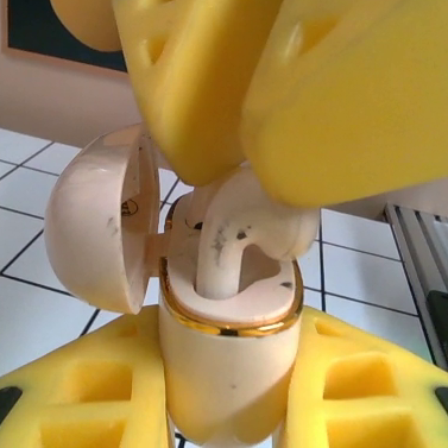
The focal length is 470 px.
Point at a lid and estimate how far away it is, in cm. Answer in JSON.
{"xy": [102, 210], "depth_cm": 6.5}
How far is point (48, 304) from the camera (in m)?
0.40
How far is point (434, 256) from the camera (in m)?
0.59
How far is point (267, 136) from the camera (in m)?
0.05
